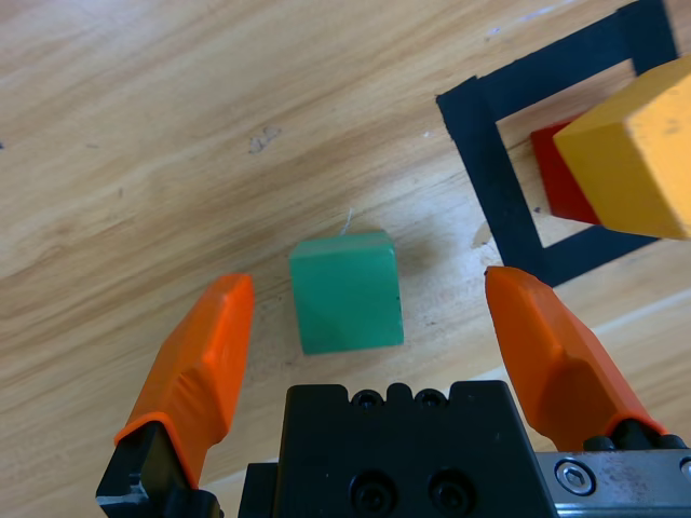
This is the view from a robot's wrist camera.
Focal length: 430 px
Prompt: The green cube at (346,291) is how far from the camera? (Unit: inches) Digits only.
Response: 6.3

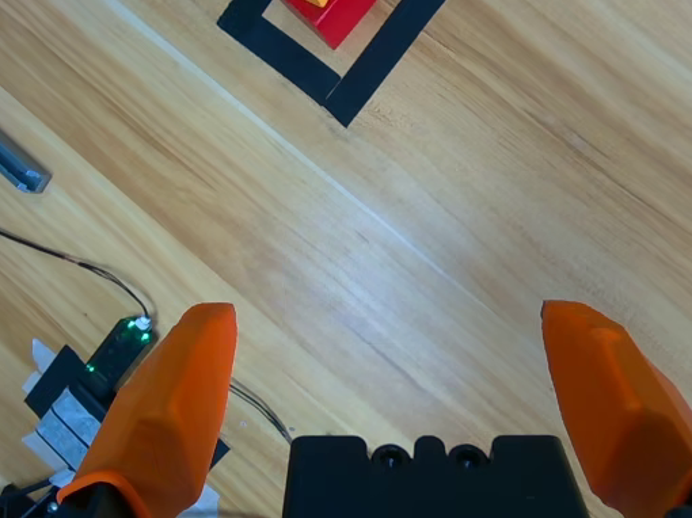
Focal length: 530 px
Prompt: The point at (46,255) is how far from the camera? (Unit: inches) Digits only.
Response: 14.3

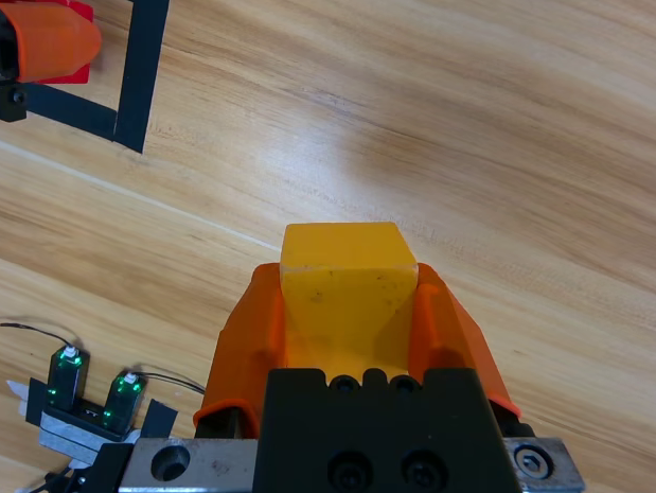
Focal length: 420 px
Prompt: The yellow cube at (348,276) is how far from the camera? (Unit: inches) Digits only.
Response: 4.9

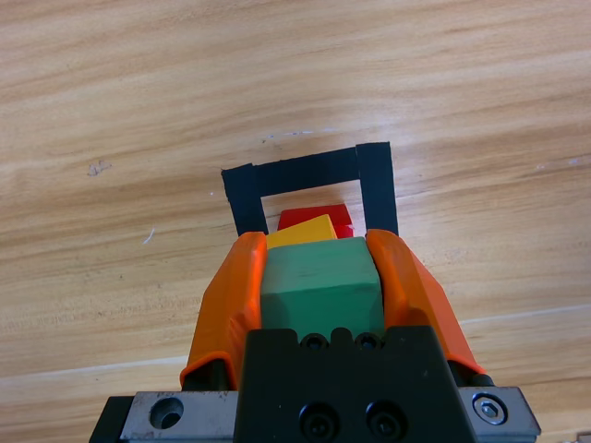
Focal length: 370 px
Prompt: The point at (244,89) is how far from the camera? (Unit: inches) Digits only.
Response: 8.2

